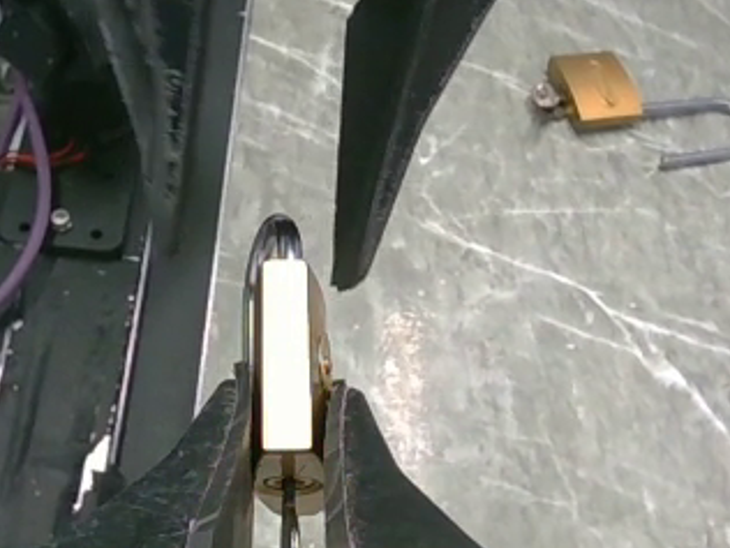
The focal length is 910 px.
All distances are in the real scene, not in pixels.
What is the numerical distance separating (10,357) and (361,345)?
187 millimetres

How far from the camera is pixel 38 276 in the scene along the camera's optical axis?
492 millimetres

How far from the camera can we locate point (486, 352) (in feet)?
1.682

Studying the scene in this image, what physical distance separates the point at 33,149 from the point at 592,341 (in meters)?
0.341

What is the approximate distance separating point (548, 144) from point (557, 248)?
3.09 inches

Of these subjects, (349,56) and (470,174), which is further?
(470,174)

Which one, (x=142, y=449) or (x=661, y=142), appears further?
(x=661, y=142)

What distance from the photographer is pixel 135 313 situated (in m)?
0.494

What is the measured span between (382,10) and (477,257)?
344 mm

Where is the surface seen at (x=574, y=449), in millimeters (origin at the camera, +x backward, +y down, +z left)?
(-491, 94, -112)

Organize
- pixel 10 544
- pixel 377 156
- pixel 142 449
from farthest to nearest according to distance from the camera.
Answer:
1. pixel 142 449
2. pixel 10 544
3. pixel 377 156

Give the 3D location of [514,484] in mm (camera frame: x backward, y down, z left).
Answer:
(-477, 110, -78)

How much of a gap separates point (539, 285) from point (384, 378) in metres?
0.113

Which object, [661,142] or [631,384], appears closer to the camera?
[631,384]

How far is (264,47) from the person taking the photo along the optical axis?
23.68 inches

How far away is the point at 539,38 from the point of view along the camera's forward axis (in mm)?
639

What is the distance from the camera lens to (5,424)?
0.449 m

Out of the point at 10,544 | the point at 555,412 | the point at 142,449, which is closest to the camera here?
the point at 10,544

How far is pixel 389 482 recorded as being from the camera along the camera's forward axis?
99 millimetres

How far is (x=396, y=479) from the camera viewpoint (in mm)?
101

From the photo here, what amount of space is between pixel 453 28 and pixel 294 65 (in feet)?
1.390

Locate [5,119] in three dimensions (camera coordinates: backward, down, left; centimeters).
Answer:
(-53.2, -9.2, 21.3)

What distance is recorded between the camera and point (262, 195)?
1.783ft
